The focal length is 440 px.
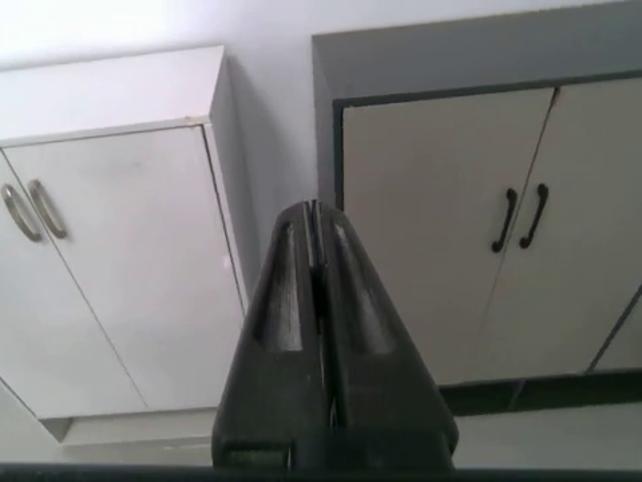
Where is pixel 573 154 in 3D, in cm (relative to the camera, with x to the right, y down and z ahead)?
(38.9, -13.5, 71.6)

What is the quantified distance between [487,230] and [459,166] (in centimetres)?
16.7

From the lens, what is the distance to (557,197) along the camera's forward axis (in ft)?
2.53

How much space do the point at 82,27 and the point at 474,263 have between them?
0.83 metres

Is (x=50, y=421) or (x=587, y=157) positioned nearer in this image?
(x=587, y=157)

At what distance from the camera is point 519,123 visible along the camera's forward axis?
0.66m

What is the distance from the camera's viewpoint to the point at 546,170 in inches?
28.58

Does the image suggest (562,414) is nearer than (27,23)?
No

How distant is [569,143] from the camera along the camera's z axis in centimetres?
70.0

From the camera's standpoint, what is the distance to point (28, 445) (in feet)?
3.42

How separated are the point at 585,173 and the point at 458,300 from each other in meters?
0.33

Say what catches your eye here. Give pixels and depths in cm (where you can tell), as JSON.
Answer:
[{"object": "white cabinet", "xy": [82, 255]}, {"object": "dark cabinet", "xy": [523, 229], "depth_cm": 81.0}]

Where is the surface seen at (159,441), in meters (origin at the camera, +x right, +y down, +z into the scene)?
(-0.418, 0.516, 1.087)

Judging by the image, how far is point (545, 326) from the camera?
1054 mm

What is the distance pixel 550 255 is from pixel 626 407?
2.013 feet

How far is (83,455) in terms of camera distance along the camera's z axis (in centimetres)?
103.2

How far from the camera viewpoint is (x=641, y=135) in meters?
0.72
